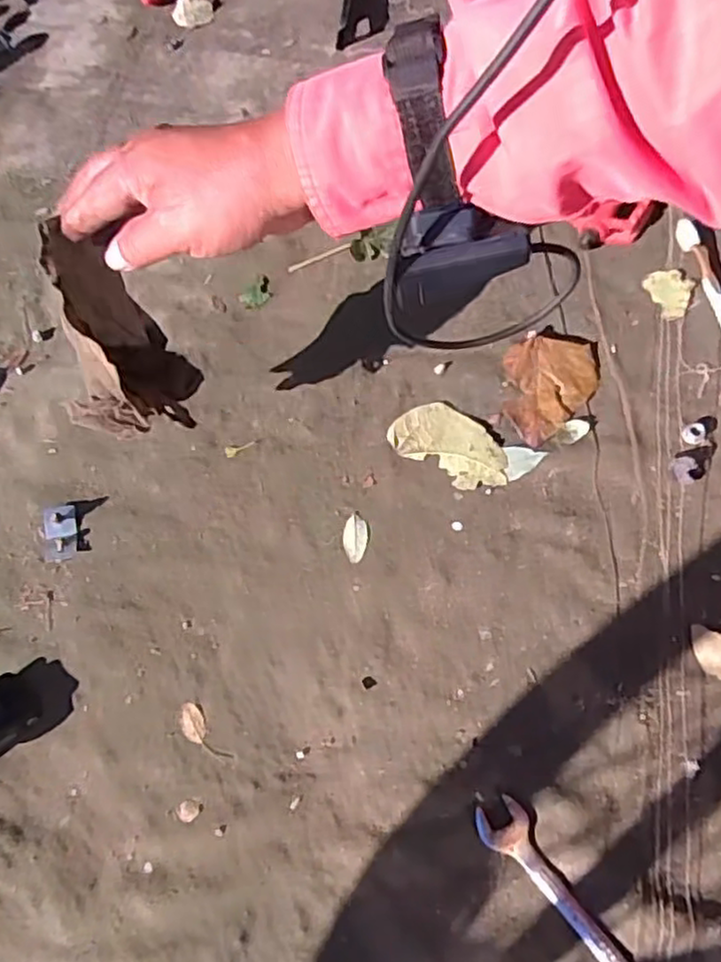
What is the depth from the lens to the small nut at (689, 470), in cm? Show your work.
Edge pixels: (670, 470), (704, 470)
True size parallel to the image plane ~ 2.9 cm
Size in the image = 704 - 670 = 34 px
Focal length ~ 690 px
Distance from the camera = focal length * true size / size in the image = 690 * 2.9 / 34 = 58.9 cm
